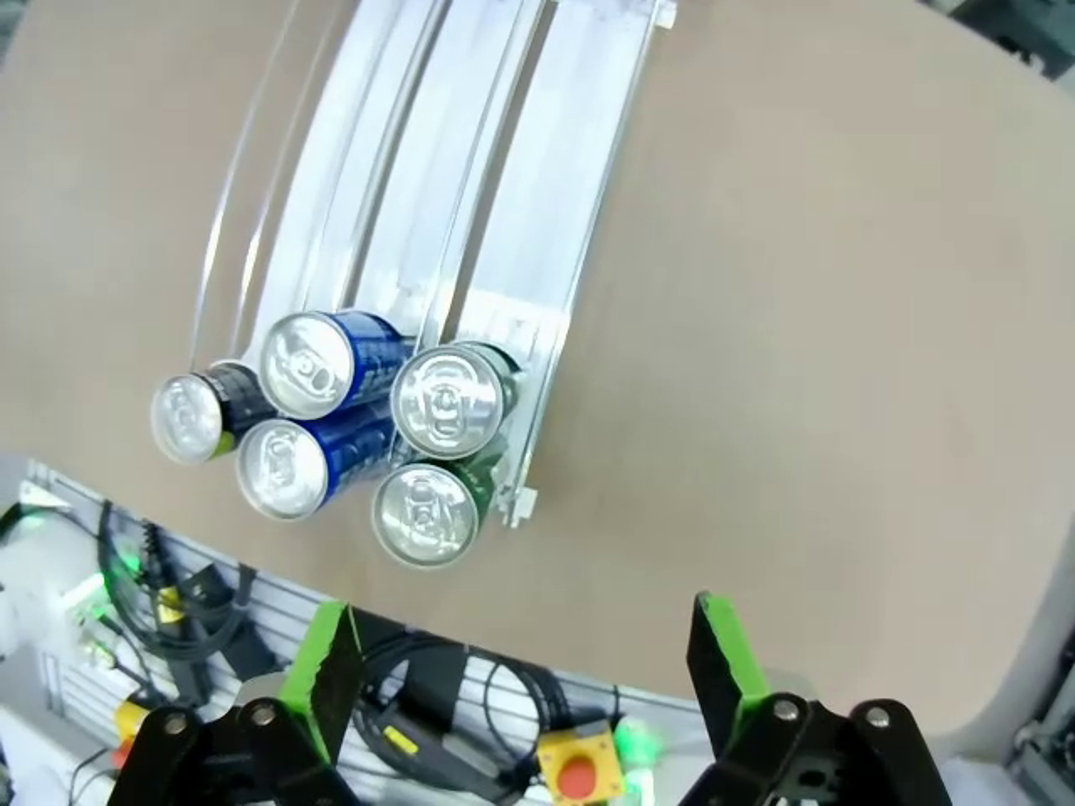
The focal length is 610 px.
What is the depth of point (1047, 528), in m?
0.393
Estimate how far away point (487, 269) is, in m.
0.396
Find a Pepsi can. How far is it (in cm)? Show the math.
Location: (326, 361)
Edge pixels: (334, 313), (337, 410)
Apparent size = sqrt((337 - 334)^2 + (410 - 313)^2) = 97 px
Actual size ≈ 4.6 cm
Distance from the camera = focal length * actual size / apparent size = 610 * 4.6 / 97 = 28.9 cm
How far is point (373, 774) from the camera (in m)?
0.637
